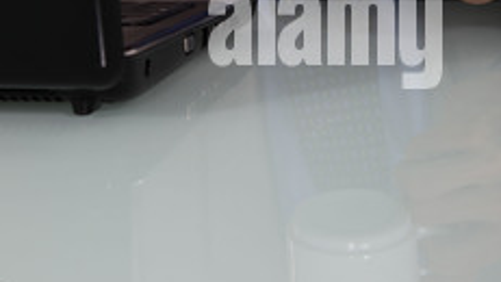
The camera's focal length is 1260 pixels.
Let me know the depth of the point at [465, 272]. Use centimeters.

~49.5 centimeters.

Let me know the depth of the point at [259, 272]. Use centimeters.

~50.0 centimeters.

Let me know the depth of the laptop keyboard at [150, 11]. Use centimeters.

~74.1 centimeters.

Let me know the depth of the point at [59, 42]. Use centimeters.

~59.0 centimeters.

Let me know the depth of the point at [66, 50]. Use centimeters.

~59.1 centimeters.

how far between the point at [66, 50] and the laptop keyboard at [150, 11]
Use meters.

~0.153 meters.

